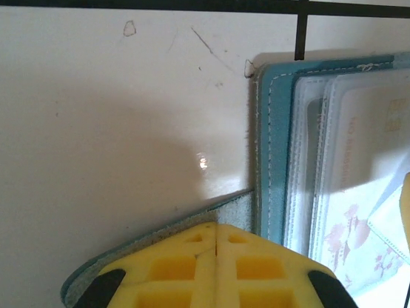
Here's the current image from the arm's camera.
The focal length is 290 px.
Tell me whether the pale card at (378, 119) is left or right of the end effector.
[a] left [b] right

b

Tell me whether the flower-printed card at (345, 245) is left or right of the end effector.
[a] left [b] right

b

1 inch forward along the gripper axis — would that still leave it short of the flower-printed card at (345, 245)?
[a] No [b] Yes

a

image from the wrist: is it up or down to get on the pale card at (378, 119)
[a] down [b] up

b

